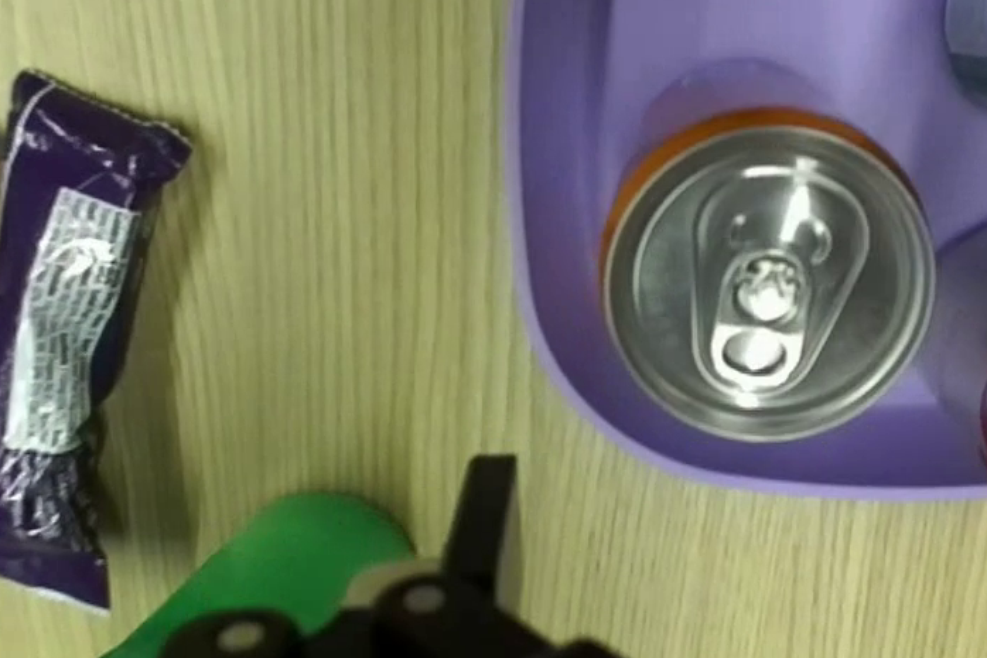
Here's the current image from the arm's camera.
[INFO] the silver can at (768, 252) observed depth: 18.0 cm
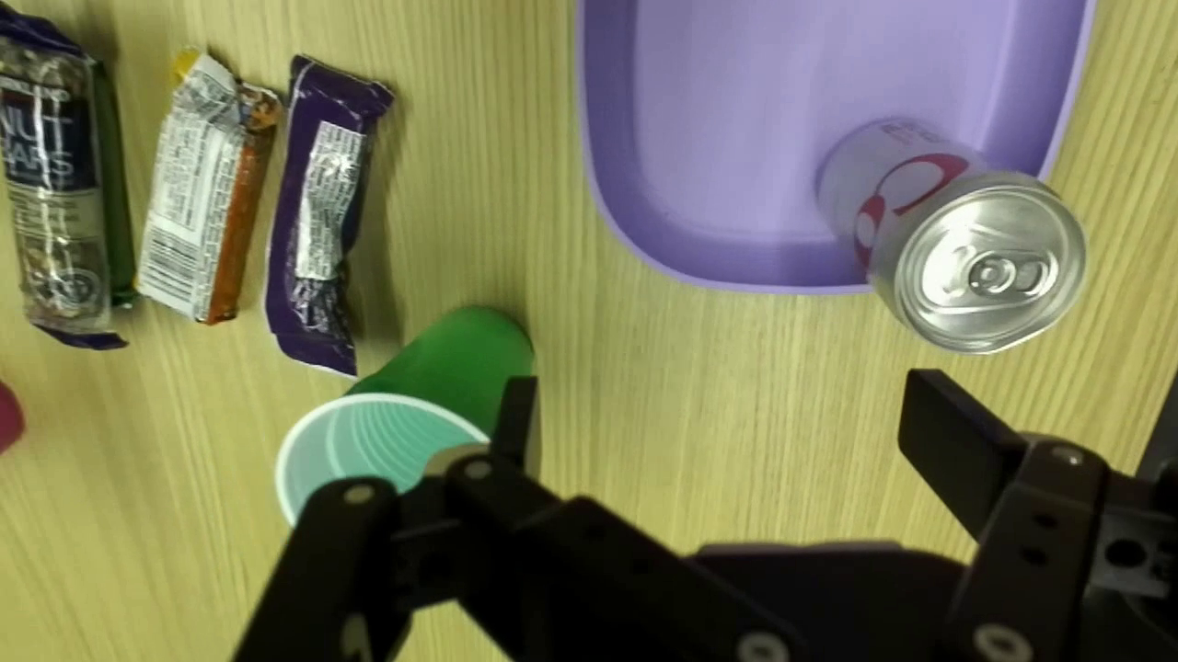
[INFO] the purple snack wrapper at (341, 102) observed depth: 29.3 cm
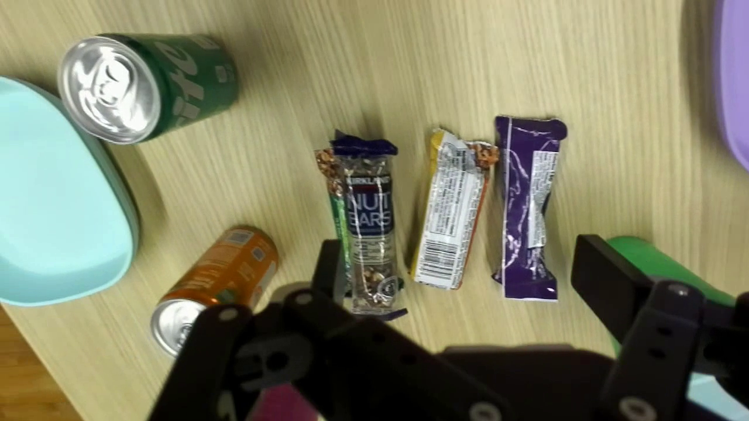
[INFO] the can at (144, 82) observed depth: 21.9 cm
